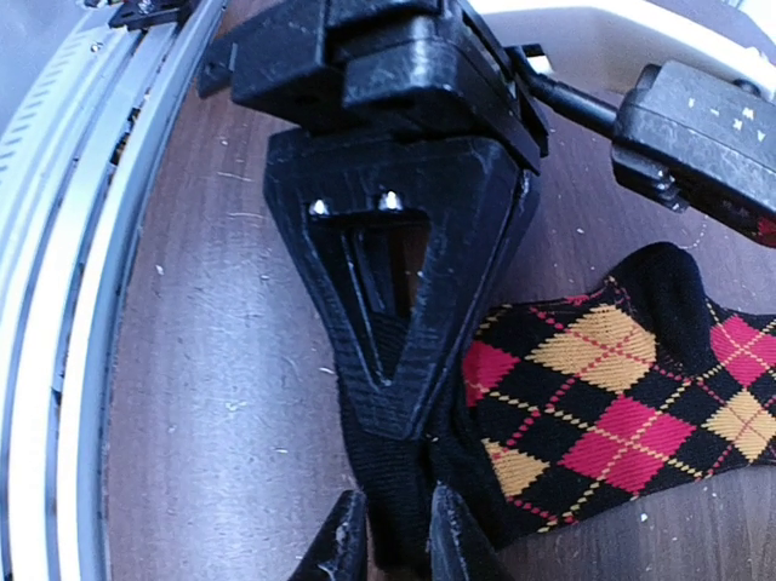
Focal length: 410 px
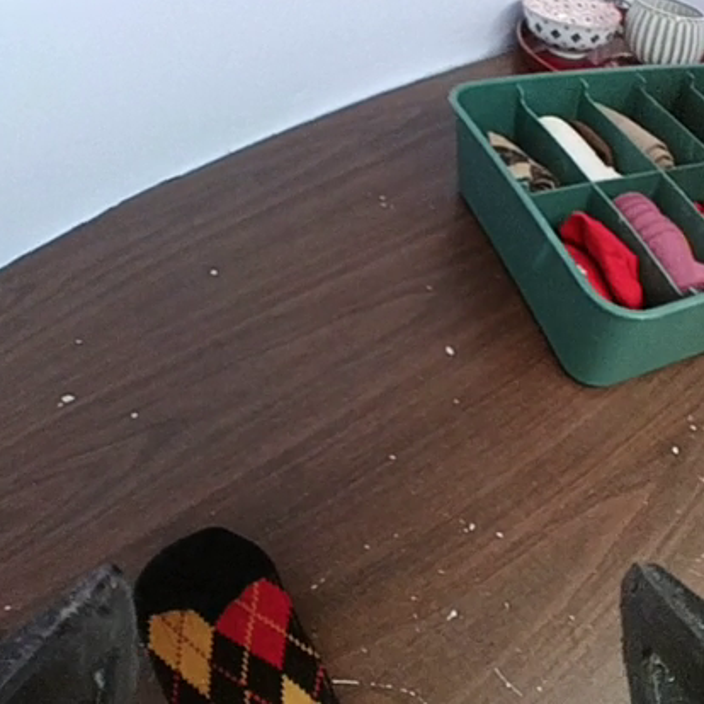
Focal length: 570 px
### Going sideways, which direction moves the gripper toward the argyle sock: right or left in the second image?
left

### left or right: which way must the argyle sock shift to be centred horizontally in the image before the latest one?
left

